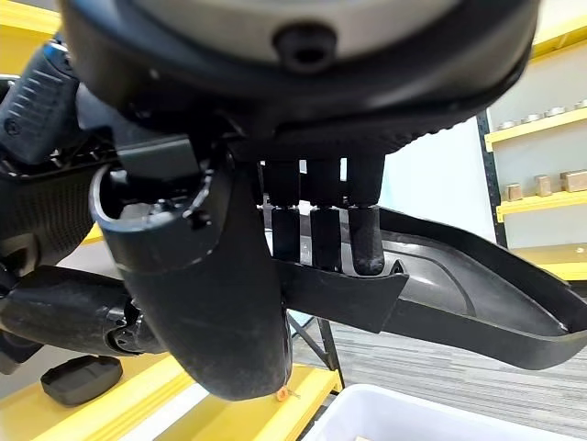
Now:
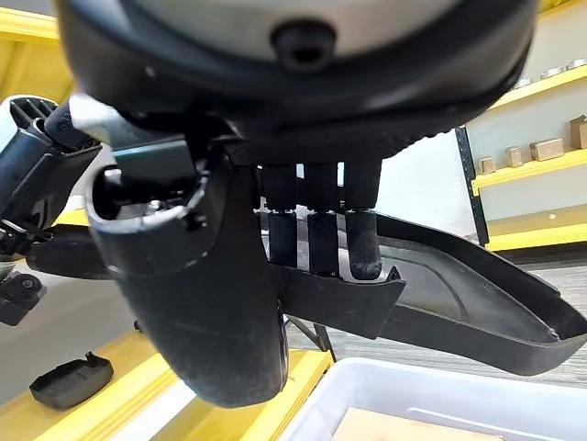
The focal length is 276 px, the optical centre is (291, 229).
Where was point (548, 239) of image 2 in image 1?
[575, 274]
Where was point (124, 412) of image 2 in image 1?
[130, 415]
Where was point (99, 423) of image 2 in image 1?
[105, 424]
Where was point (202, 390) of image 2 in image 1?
on the gripper
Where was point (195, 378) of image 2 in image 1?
on the gripper
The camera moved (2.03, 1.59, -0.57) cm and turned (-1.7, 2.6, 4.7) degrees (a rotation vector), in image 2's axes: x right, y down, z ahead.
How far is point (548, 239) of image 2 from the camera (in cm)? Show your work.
Match in image 1: (575, 274)
Lens distortion: small
Corrected for the turn = (575, 274) rotated by (1.7, -2.6, -4.7) degrees = (552, 242)
Disparity in x = 552 - 548 = 4 px, too small to triangulate
Depth by eye: about 128.1 cm
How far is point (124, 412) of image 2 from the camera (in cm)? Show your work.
Match in image 1: (130, 415)
Lens distortion: small
Corrected for the turn = (130, 415) rotated by (1.7, -2.6, -4.7) degrees = (132, 421)
Disparity in y = 421 - 412 = 9 px, too small to triangulate
Depth by eye: about 56.2 cm
